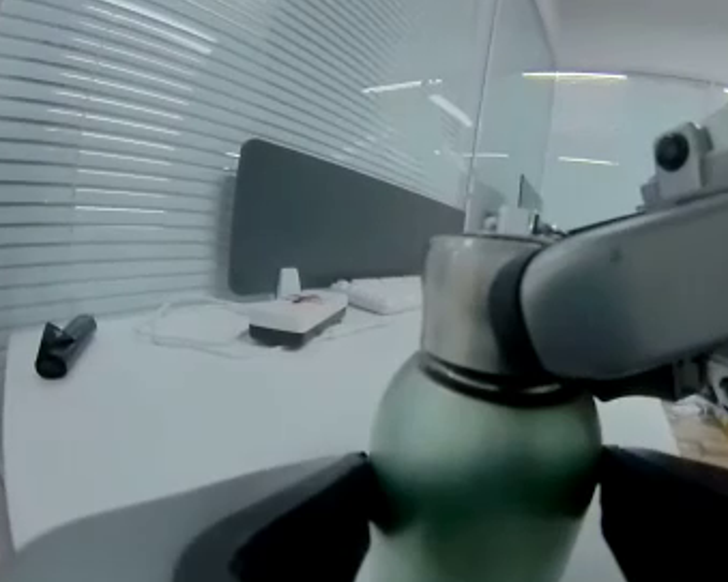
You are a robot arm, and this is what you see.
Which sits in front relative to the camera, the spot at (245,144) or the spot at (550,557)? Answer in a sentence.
The spot at (550,557) is closer to the camera.
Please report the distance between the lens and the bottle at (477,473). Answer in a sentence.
It's about 7.6 cm away.
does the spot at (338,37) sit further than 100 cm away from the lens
no
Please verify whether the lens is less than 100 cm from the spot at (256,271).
yes
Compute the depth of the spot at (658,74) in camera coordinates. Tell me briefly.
Somewhere near 130.3 cm.
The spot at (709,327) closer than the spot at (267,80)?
yes
